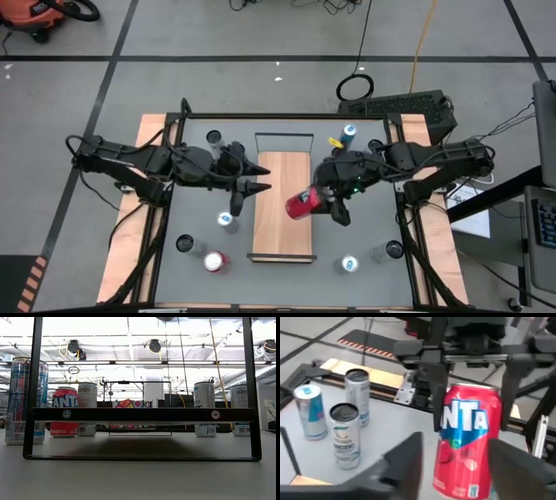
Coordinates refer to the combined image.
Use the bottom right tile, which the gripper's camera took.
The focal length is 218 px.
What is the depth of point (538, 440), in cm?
64.7
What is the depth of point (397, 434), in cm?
61.3
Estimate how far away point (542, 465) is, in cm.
7.1
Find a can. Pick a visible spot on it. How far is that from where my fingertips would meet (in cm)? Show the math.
Where the fingertips would meet: pixel (455, 445), depth: about 11.0 cm
Can: pixel (467, 443), depth: about 21.4 cm
Forward = object depth - fingertip depth = 21.4 - 11.0 = 10.4 cm
Right of the fingertips: about 2.1 cm
Down from the fingertips: about 1.6 cm
Straight-line distance = sqrt(forward^2 + right^2 + down^2) = sqrt(10.4^2 + 2.1^2 + 1.6^2) = 10.7 cm
